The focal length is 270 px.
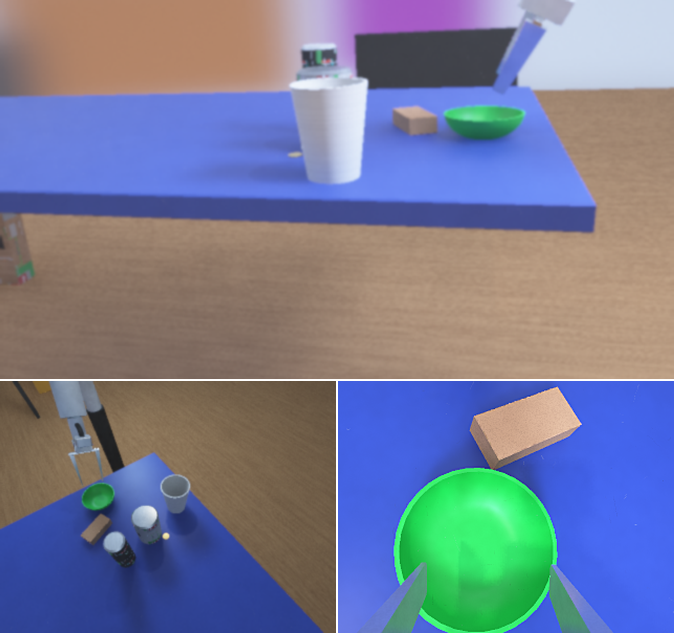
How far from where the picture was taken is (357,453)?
0.672 feet

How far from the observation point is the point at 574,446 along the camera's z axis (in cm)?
26.5

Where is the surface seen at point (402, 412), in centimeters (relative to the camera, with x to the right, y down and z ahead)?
(-9.0, -8.2, 22.3)

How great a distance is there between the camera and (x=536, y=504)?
0.203 meters

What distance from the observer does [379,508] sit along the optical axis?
0.659ft

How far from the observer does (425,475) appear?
0.216m

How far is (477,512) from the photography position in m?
0.218

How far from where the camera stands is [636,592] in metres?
0.246

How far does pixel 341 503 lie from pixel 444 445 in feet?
0.299

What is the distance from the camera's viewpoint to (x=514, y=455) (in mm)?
219

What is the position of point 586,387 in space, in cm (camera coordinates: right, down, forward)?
(9.0, -13.4, 28.9)

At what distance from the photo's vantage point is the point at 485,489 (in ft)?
0.692

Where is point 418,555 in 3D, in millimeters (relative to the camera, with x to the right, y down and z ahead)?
(-62, 34, 191)
